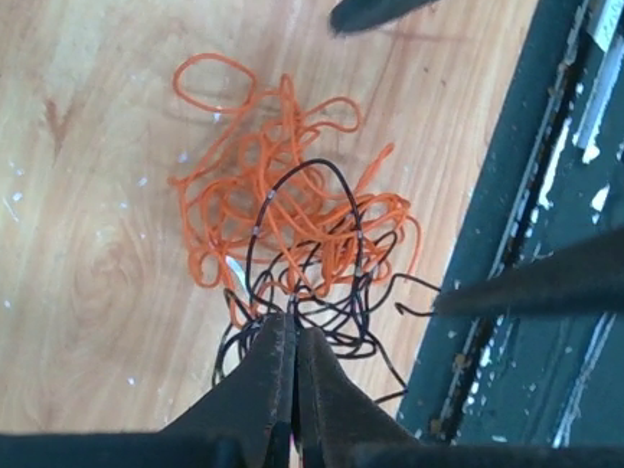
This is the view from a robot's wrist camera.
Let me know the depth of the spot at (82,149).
0.276 m
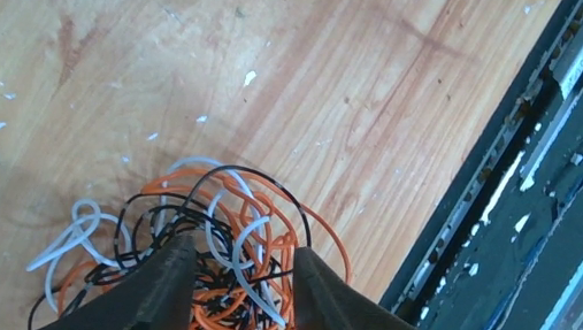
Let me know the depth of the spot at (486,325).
0.335 m
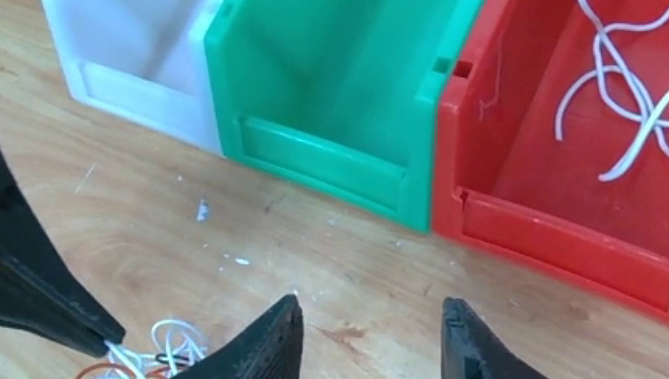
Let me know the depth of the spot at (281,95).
0.360 m
